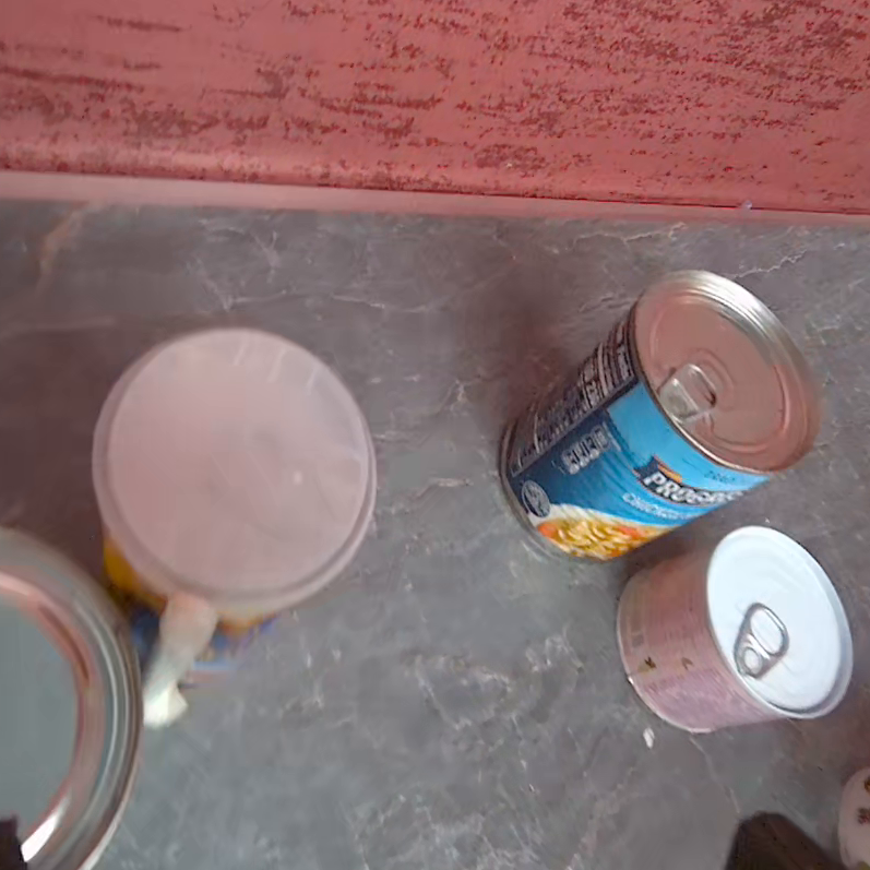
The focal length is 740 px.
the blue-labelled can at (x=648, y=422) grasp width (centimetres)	7
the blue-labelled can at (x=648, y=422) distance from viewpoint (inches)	11
